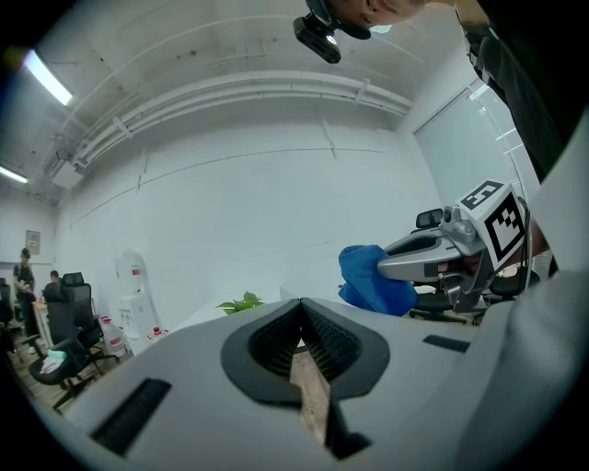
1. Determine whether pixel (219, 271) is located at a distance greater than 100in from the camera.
no
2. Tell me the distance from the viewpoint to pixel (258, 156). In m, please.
I'd estimate 1.424m.
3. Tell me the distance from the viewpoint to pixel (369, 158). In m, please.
The depth is 1.633m.
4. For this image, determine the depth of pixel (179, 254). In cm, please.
It's roughly 122.1cm from the lens.
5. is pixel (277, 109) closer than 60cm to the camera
no
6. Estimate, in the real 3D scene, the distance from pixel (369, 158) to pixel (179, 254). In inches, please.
Best guess: 102.6in.
